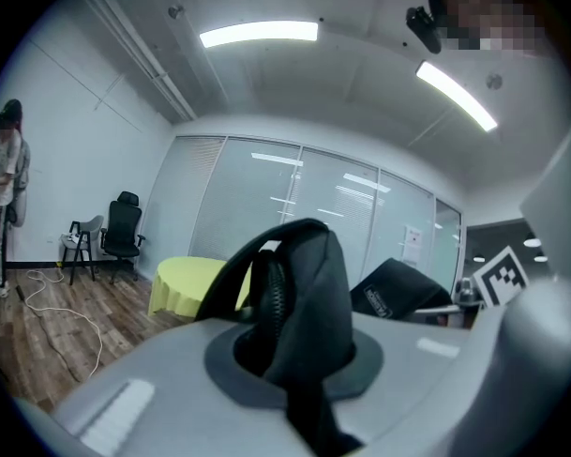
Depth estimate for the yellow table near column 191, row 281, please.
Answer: about 0.766 m
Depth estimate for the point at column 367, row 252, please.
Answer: about 1.612 m
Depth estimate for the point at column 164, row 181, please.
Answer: about 1.777 m
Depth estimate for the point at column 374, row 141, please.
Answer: about 1.778 m
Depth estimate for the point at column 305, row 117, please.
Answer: about 1.836 m
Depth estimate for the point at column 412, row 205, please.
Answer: about 1.671 m
